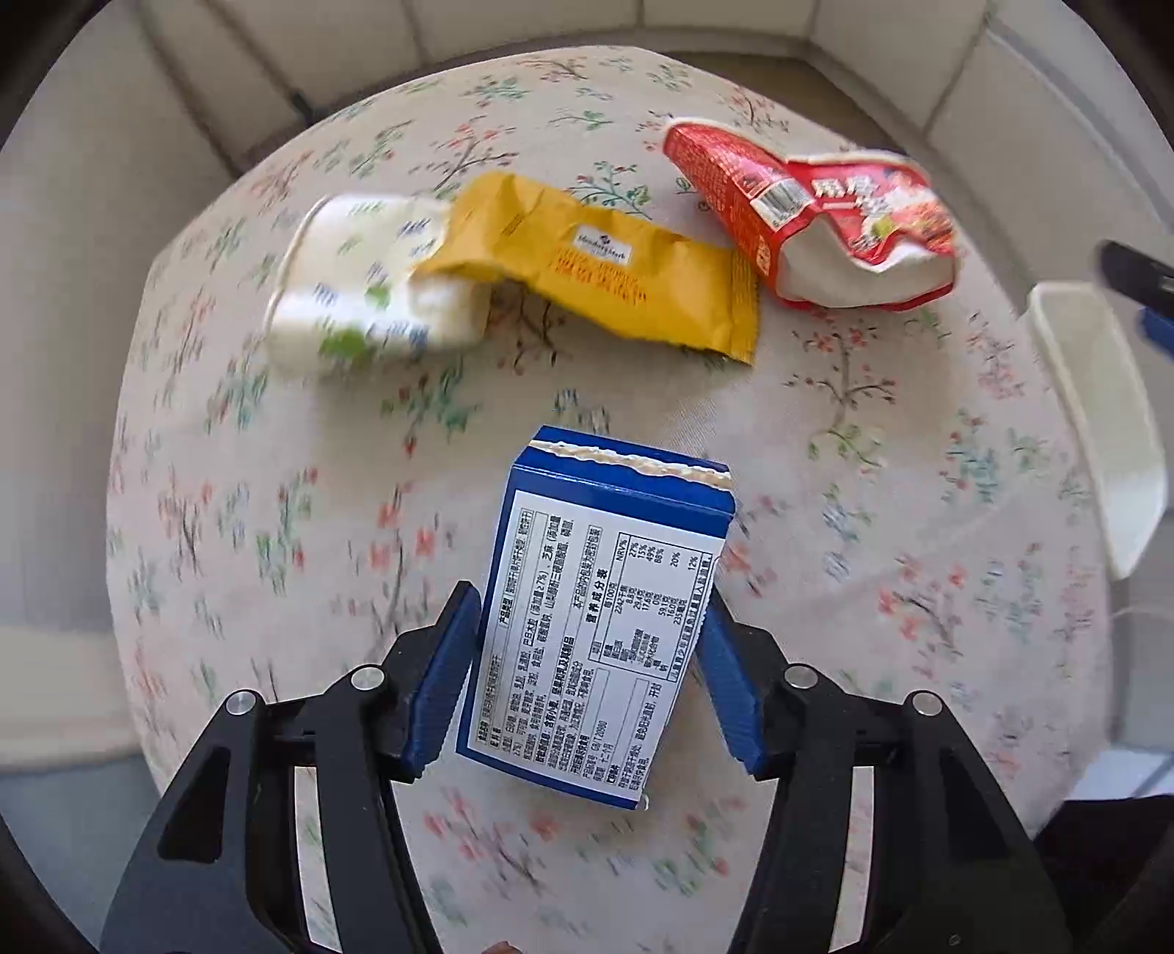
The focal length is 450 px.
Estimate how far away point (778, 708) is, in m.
0.068
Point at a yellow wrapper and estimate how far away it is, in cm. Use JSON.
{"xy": [610, 279], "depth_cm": 15.7}
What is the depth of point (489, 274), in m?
0.136
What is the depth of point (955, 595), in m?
0.144
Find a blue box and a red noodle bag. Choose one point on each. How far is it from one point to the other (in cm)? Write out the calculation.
Blue box: at (624, 507), depth ≈ 9.9 cm
Red noodle bag: at (822, 221), depth ≈ 12.3 cm
Gap in the image plane ≈ 12.1 cm
Depth gap = 12.3 − 9.9 = 2.4 cm
Total distance = √(gap in the image plane² + depth gap²) = √(12.1² + 2.4²) = 12.3 cm
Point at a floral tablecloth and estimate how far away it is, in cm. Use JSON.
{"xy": [881, 456], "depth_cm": 15.8}
